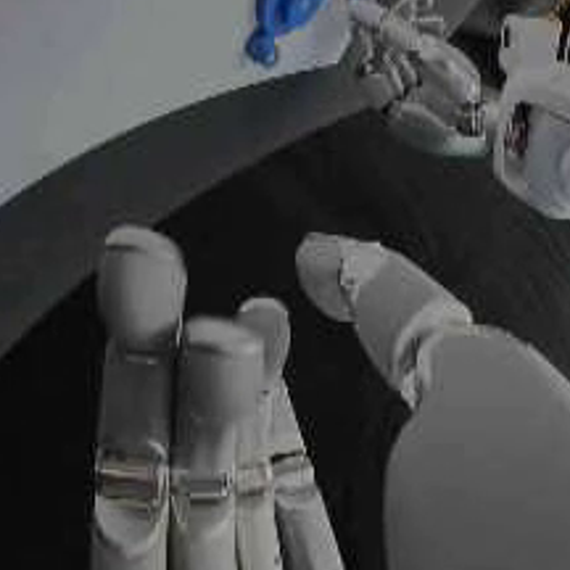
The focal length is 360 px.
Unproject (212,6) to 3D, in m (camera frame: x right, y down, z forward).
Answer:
(-0.050, -0.143, 0.209)

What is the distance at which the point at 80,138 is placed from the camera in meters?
0.20

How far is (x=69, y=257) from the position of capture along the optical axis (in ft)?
0.90

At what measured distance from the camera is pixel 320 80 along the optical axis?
432 mm

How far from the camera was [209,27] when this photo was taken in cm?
22.1

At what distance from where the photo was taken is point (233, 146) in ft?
1.28

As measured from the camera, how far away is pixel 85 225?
268 mm

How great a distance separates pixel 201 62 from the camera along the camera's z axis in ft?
0.79

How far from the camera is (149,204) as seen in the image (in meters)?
0.33

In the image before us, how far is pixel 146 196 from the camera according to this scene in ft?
1.04

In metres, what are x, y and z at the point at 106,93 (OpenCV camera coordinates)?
(-0.106, -0.093, 0.194)
